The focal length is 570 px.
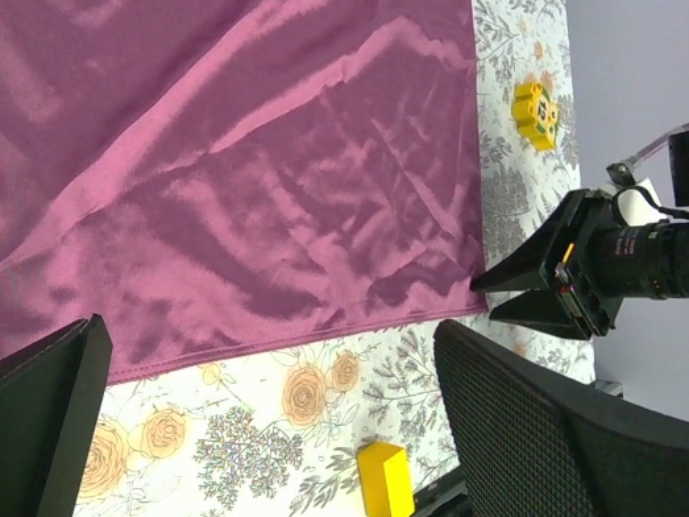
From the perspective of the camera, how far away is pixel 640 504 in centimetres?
6.9

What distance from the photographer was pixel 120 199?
0.284 m

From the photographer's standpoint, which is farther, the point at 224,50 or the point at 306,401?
the point at 306,401

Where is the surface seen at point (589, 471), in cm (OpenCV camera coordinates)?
(3.2, 2.8, 7.9)

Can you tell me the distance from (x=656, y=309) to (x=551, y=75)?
1.066ft

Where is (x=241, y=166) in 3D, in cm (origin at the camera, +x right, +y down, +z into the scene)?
(-6.4, -5.6, 34.4)

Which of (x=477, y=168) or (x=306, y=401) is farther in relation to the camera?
(x=477, y=168)

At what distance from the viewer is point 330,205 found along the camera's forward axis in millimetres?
400

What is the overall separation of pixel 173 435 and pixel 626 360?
683 mm

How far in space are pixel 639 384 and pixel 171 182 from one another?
0.710 meters

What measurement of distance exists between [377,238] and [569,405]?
0.350 meters

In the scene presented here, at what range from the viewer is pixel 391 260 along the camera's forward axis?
450 millimetres

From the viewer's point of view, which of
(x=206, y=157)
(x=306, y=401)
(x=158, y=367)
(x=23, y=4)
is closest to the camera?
(x=23, y=4)

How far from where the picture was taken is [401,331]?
45.7cm

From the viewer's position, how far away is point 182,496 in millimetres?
306

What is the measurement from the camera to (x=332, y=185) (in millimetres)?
404

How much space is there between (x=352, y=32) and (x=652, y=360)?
23.67 inches

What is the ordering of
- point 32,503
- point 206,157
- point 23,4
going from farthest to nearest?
1. point 206,157
2. point 23,4
3. point 32,503

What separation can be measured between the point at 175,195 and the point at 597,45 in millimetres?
656

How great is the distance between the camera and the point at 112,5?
28.4 centimetres

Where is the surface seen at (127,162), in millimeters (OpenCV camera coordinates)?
(-115, -51, 287)

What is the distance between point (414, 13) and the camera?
482mm

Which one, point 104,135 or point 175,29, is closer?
point 104,135
